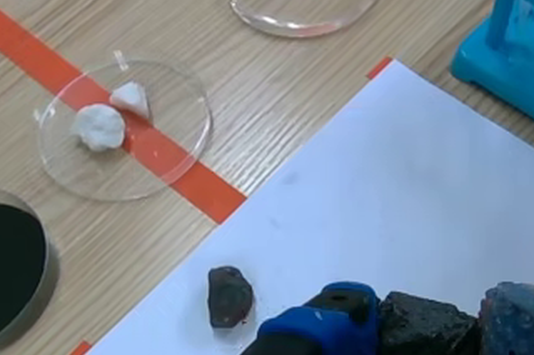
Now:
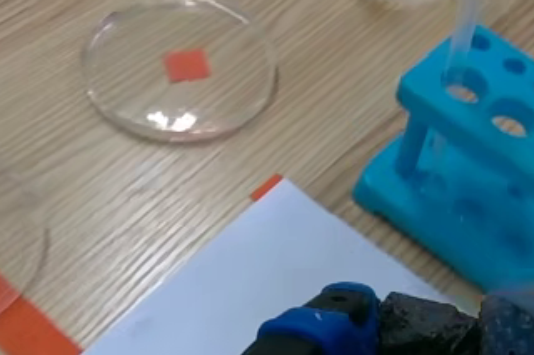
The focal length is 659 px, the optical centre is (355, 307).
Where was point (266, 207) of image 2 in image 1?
[379, 85]
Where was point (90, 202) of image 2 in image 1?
[241, 88]
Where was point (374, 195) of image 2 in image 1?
[470, 67]
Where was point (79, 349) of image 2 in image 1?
[244, 196]
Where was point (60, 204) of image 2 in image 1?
[219, 91]
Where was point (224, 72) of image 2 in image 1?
out of view
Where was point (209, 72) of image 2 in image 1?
out of view
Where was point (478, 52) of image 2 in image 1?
out of view
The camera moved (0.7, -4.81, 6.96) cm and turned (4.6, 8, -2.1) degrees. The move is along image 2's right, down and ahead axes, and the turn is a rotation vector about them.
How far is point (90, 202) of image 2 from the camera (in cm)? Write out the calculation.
Same point in image 1: (241, 88)
Lens distortion: small
Corrected for the turn = (241, 88) rotated by (-4.6, -8, 2.1) degrees = (155, 133)
Disparity in y = 133 - 202 = -69 px
Pixels from centre = 133 - 307 = -174 px
Depth = (focal length * move down - pixels from centre * move ahead) / disparity = (659 * (-4.81) - (-174) * 6.96) / (-69) = (-3169.79 - (-1211.04)) / (-69) = -1958.75 / (-69) = 28.4 cm
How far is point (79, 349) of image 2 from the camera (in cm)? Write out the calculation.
Same point in image 1: (244, 196)
Lens distortion: small
Corrected for the turn = (244, 196) rotated by (-4.6, -8, 2.1) degrees = (151, 241)
Disparity in y = 241 - 349 = -108 px
Pixels from centre = 241 - 307 = -66 px
Depth = (focal length * move down - pixels from centre * move ahead) / disparity = (659 * (-4.81) - (-66) * 6.96) / (-108) = (-3169.79 - (-459.36)) / (-108) = -2710.43 / (-108) = 25.1 cm
